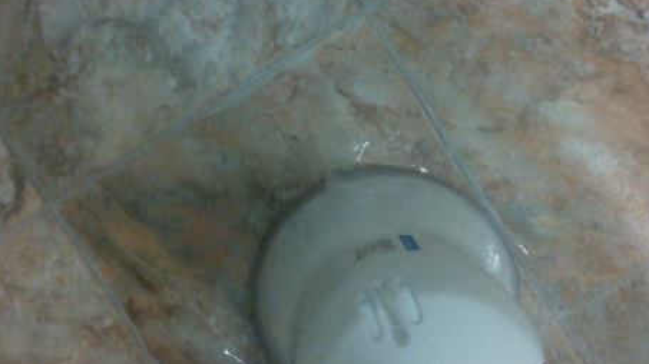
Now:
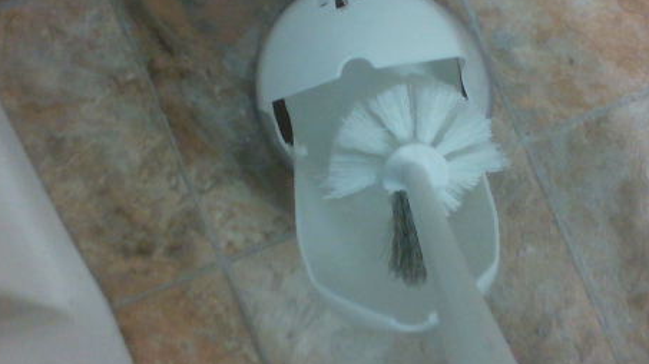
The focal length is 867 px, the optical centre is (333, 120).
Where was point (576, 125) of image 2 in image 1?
[611, 291]
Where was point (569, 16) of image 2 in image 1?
[584, 177]
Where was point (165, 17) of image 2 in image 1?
[139, 250]
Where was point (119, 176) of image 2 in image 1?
out of view
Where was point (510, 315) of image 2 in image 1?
out of view
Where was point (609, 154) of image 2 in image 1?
out of view
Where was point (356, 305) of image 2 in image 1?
out of view
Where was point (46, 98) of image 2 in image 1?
out of view
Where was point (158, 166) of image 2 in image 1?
out of view
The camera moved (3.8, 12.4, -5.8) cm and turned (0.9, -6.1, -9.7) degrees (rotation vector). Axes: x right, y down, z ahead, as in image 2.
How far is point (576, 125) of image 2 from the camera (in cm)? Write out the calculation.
In image 1: (611, 291)
Lens distortion: small
Corrected for the turn = (611, 291) rotated by (-0.9, 6.1, 9.7) degrees = (682, 367)
Parallax in y = 367 - 125 = 242 px
Pixels from centre = 367 - 120 = 247 px
Depth = (focal length * move down - pixels from centre * move ahead) / parallax = (867 * 12.4 - 247 * (-5.8)) / 242 = (10750.8 - (-1432.6)) / 242 = 12183.4 / 242 = 50.3 cm
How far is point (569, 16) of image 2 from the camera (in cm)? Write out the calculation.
In image 1: (584, 177)
Lens distortion: small
Corrected for the turn = (584, 177) rotated by (-0.9, 6.1, 9.7) degrees = (673, 244)
Parallax in y = 244 - 16 = 228 px
Pixels from centre = 244 - 120 = 124 px
Depth = (focal length * move down - pixels from centre * move ahead) / parallax = (867 * 12.4 - 124 * (-5.8)) / 228 = (10750.8 - (-719.2)) / 228 = 11470 / 228 = 50.3 cm
